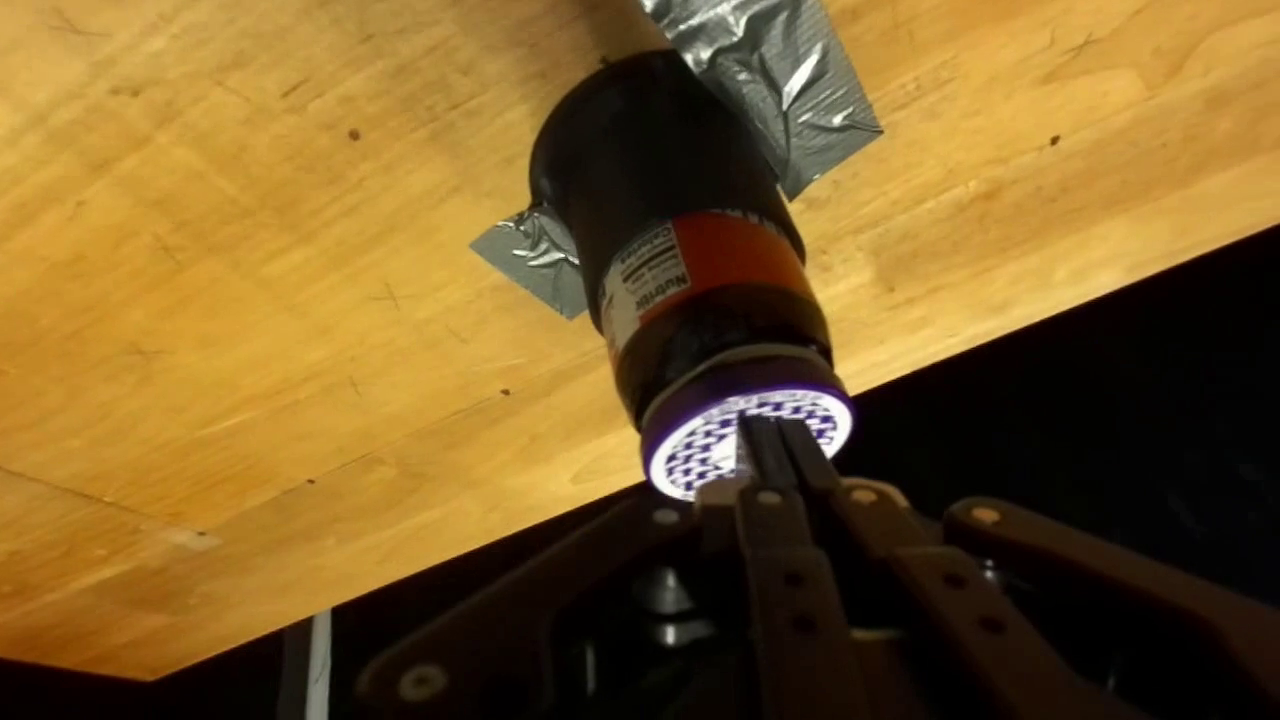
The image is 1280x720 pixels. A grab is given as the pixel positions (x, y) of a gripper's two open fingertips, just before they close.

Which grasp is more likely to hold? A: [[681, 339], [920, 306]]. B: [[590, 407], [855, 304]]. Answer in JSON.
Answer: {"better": "B", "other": "finger_hits_object"}

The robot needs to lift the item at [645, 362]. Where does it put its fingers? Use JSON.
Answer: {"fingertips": [[587, 403], [839, 286]]}

